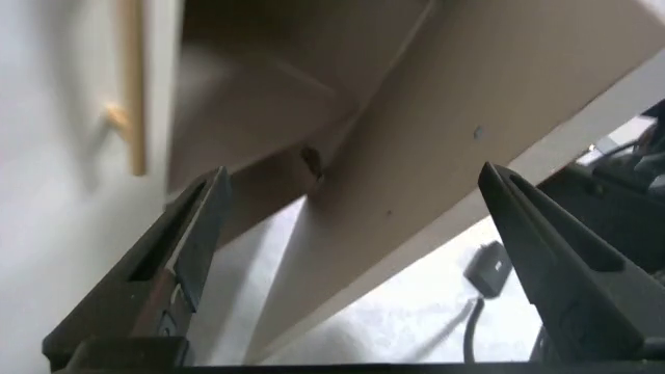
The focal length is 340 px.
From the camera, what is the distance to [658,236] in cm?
19.9

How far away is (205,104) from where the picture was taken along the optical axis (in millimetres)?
436

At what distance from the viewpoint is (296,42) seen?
0.573 metres

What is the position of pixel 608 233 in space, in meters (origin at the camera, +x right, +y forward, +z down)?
(0.182, 0.220, 0.027)

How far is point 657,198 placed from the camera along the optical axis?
0.198 meters

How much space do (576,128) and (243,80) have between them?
1.476ft

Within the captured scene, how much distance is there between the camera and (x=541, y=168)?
0.451 ft

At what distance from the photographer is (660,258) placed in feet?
0.655

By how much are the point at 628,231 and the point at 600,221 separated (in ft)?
0.051

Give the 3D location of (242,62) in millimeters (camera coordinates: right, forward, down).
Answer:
(-136, 507, -195)

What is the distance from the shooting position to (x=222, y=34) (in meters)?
0.520

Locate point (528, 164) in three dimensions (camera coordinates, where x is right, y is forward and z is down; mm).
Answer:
(80, 137, -11)

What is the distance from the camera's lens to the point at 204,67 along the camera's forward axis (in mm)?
468

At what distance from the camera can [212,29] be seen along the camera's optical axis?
0.517m
